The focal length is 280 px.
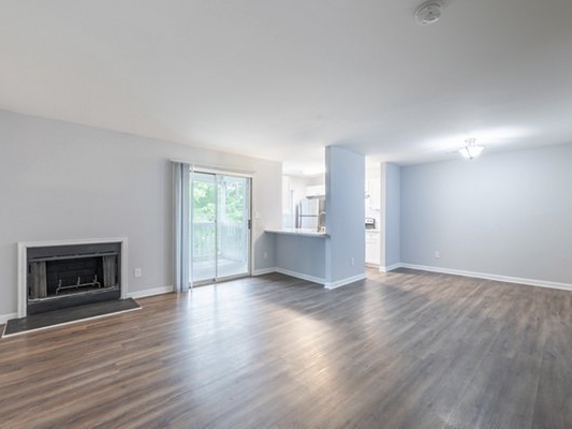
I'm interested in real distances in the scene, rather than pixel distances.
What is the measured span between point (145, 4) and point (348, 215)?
4.30 m

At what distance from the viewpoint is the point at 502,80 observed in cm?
243

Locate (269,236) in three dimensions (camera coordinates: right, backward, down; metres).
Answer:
(-0.35, -6.08, 0.48)

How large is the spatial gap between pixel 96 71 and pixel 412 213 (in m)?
6.35

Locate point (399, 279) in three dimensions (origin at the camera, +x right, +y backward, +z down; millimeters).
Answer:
(2254, -5473, 1287)

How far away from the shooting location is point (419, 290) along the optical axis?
15.4ft

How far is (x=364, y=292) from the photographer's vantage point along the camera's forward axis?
4607 mm

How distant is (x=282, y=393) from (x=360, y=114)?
2949 mm

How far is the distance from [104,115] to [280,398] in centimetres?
361

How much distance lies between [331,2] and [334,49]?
1.52 feet

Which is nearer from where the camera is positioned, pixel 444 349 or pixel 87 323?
pixel 444 349

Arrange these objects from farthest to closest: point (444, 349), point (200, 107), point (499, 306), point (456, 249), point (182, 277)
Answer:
point (456, 249), point (182, 277), point (499, 306), point (200, 107), point (444, 349)

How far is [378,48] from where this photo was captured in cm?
199

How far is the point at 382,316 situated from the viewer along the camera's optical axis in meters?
3.49

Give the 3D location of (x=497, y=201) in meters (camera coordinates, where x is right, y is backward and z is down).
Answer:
(4.08, -5.31, -0.26)

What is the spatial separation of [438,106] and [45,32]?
3.47 meters

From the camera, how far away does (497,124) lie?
362 cm

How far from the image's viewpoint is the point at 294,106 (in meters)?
3.10

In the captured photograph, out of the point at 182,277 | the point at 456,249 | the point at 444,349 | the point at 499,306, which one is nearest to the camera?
the point at 444,349

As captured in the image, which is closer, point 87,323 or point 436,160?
point 87,323

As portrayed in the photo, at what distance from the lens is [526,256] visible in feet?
16.4

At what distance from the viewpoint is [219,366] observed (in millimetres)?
2369

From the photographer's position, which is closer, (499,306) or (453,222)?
(499,306)
